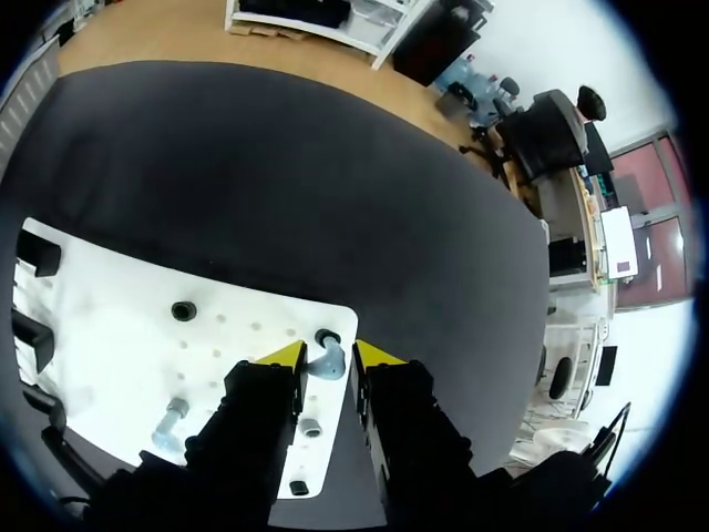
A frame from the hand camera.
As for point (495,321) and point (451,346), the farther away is point (495,321).
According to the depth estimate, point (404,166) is 7 in from the camera.
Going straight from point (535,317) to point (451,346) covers 8 in.
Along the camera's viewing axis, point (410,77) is 53 in out.
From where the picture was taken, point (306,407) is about 5 in away.
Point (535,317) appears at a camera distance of 10 in.
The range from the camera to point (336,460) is 5 in.
